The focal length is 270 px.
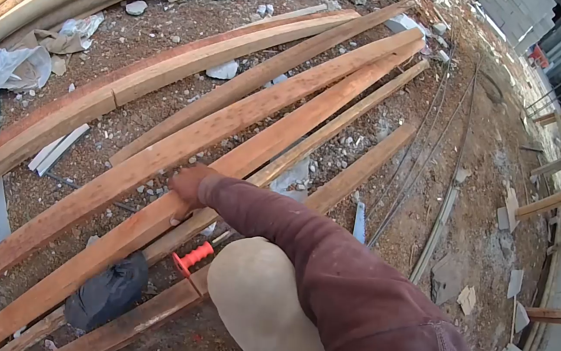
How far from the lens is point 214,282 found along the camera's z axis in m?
0.306

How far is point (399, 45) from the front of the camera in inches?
36.80

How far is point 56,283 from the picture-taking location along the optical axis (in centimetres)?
40.0

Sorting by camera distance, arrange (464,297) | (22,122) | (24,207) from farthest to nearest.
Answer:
(464,297) → (24,207) → (22,122)

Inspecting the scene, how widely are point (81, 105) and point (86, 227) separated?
317 millimetres

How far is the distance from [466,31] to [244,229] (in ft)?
9.268

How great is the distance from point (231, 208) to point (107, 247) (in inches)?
11.88

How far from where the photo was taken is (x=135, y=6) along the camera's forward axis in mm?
763

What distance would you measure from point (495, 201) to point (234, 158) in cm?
142.7

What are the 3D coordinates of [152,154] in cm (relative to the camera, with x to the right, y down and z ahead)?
(-27.6, -4.4, 53.1)

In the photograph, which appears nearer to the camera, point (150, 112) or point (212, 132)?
point (212, 132)

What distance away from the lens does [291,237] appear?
13.73 inches

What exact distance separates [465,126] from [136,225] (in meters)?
1.575

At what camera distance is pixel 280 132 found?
674 millimetres

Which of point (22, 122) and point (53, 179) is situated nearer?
point (22, 122)

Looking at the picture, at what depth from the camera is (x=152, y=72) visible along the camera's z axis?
585 mm

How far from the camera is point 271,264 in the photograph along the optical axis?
31.2 centimetres

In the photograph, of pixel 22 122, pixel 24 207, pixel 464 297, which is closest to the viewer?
pixel 22 122

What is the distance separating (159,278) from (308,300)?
18.35 inches

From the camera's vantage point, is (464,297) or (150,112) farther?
(464,297)

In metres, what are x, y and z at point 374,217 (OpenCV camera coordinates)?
(0.312, 0.139, 0.843)

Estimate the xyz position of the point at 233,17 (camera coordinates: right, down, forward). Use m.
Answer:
(-0.170, -0.618, 0.904)

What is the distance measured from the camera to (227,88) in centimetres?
73.2
